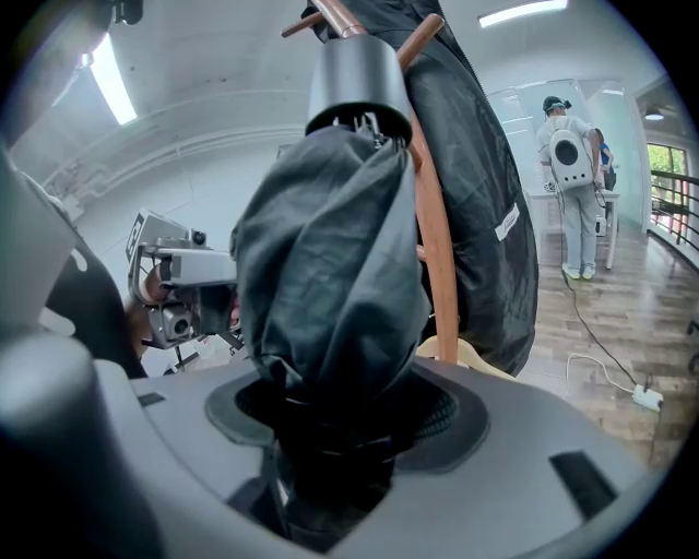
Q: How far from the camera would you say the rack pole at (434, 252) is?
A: 18.0 cm
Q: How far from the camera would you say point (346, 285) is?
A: 6.2 cm
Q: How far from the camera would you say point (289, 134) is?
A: 280.0 cm
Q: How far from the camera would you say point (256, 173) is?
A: 266.5 cm
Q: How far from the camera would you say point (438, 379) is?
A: 6.6 cm
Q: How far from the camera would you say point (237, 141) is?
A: 221.9 cm
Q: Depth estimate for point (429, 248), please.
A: 18.2 cm
